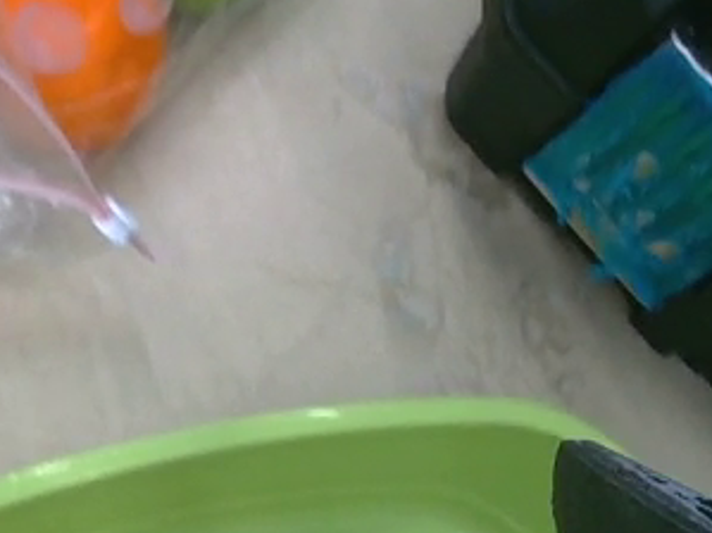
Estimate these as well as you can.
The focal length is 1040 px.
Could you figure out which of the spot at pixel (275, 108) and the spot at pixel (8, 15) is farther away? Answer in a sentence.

The spot at pixel (275, 108) is further away.

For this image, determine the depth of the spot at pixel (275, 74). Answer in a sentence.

The depth is 43.9 centimeters.

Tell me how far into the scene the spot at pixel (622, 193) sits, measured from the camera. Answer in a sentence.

The depth is 34.7 centimeters.

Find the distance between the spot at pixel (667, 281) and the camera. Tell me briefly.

Estimated at 35.9 centimeters.

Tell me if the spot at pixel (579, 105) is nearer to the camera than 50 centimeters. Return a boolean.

True

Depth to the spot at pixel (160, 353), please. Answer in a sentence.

The camera is 38.7 centimeters from the spot at pixel (160, 353).

